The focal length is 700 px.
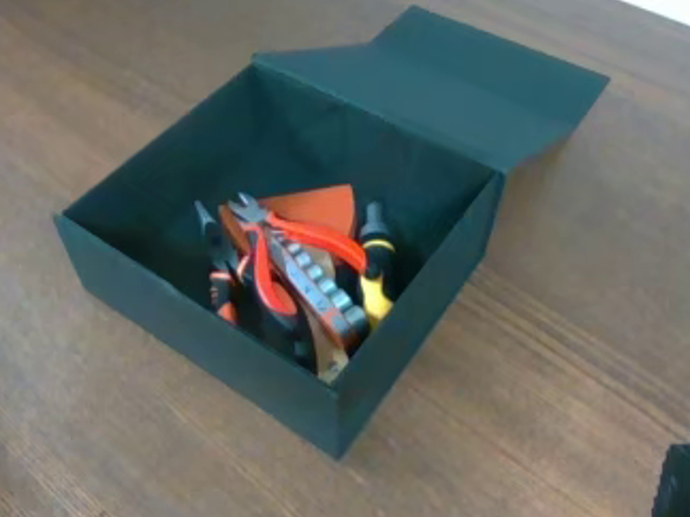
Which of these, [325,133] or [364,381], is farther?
[325,133]

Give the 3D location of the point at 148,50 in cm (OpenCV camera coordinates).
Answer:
(-18.4, -19.5, 63.1)

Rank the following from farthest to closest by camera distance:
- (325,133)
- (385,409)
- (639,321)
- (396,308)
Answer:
(325,133) → (639,321) → (385,409) → (396,308)

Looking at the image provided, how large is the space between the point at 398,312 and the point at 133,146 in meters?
0.298

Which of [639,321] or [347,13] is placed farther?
[347,13]

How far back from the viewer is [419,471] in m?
0.392

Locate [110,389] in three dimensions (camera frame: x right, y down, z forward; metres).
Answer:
(-0.142, 0.079, 0.416)

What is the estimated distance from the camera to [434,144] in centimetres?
44.0

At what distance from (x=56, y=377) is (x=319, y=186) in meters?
0.225

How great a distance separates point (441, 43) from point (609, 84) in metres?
0.154

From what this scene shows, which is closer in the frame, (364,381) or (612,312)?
(364,381)

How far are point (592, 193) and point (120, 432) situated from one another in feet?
1.221

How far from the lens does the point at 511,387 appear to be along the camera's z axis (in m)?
0.424

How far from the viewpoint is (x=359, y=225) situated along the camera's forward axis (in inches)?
19.61

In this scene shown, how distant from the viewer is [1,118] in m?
0.567

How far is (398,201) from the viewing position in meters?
0.495

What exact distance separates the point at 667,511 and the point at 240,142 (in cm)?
45.1

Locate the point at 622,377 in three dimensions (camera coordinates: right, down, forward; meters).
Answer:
(0.169, 0.072, 0.432)

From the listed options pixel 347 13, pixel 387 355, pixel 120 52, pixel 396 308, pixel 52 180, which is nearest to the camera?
pixel 396 308

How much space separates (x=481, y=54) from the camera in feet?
2.080

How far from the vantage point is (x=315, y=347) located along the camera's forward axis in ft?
1.338

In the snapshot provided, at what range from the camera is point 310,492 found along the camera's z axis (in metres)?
0.382

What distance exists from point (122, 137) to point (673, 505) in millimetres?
529
